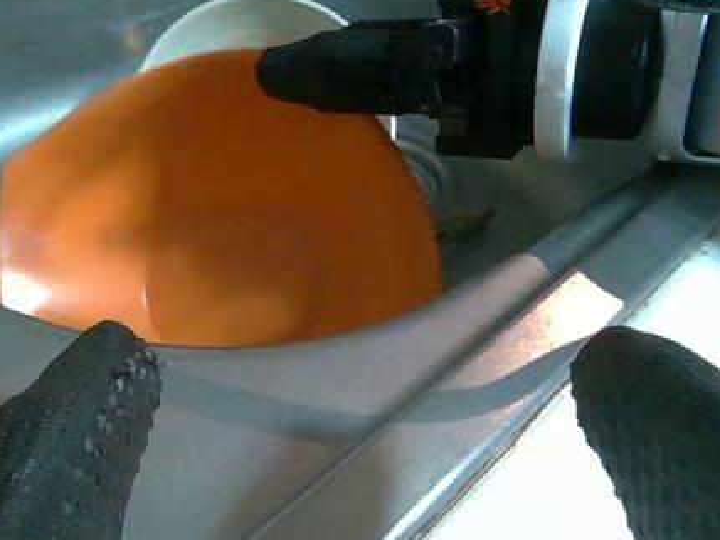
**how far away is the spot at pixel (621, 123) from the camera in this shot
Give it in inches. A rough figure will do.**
The z-distance from the camera to the spot at pixel (621, 123) is 9in.

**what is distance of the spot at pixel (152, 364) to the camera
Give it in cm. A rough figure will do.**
The z-distance from the camera to the spot at pixel (152, 364) is 9cm.

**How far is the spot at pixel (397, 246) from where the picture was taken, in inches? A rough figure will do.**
The camera is separated from the spot at pixel (397, 246) by 11in.

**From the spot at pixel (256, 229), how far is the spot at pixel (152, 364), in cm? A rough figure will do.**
Measured point to point, the spot at pixel (256, 229) and the spot at pixel (152, 364) are 22cm apart.

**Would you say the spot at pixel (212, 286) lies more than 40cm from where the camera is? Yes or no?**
No

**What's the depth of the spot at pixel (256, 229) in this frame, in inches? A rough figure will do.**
The camera is separated from the spot at pixel (256, 229) by 12in.

